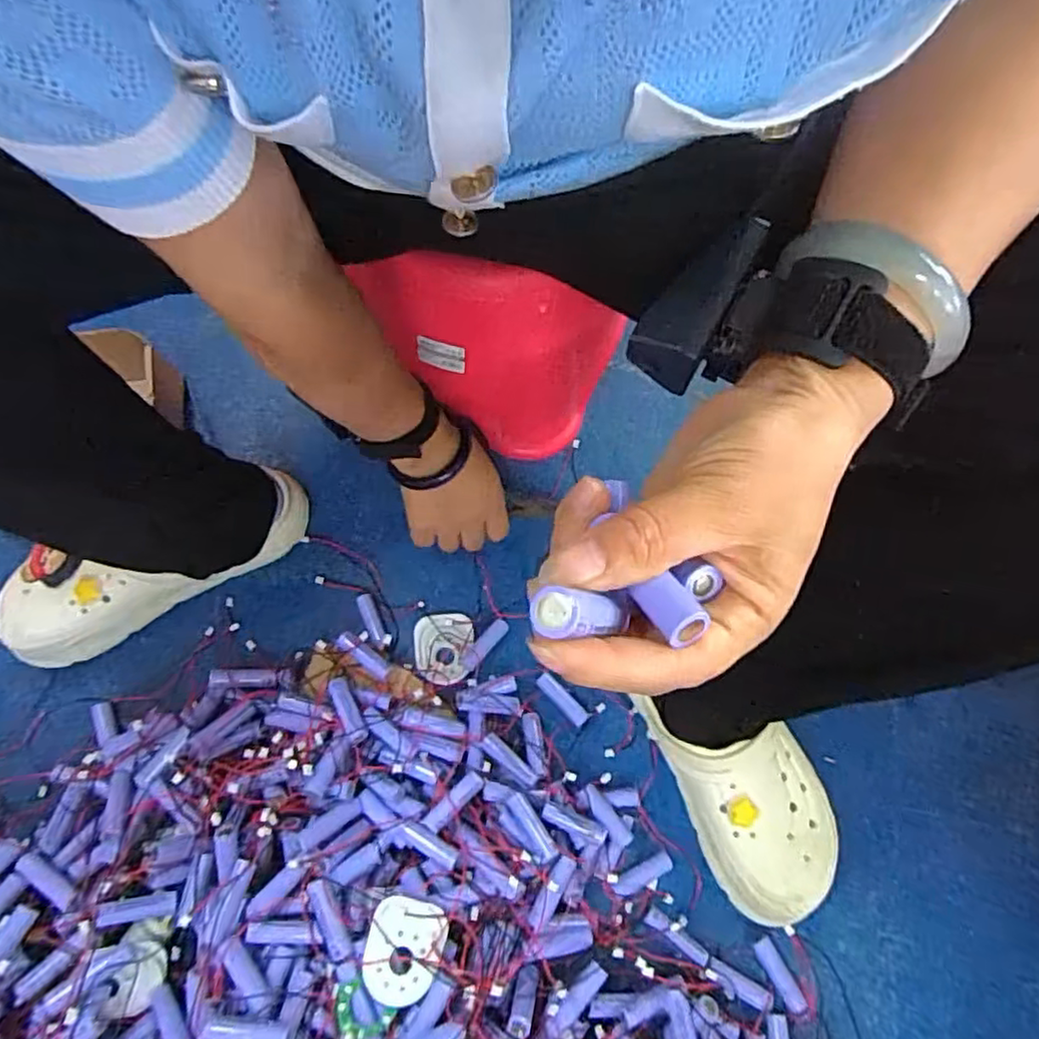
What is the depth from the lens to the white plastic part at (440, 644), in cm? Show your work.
Opposite edges: (444, 613), (444, 686)
Real span across the line of sight ≈ 6.1 cm
Span in pixels = 686 - 613 = 73 px
Focal length ≈ 670 px
Distance from the camera = focal length × real span / span in pixels = 670 × 6.1 / 73 = 56.0 cm
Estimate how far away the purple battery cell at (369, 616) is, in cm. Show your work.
Opposite edges: (361, 593), (382, 646)
Real span across the line of sight ≈ 4.7 cm
Span in pixels = √((382 - 361)² + (646 - 593)²) = 57 px
Distance from the camera = focal length × real span / span in pixels = 670 × 4.7 / 57 = 55.2 cm
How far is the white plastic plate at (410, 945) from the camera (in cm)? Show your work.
Opposite edges: (417, 898), (388, 1008)
Real span across the line of sight ≈ 7.2 cm
Span in pixels = √((417 - 388)² + (1008 - 898)²) = 114 px
Distance from the camera = focal length × real span / span in pixels = 670 × 7.2 / 114 = 42.3 cm
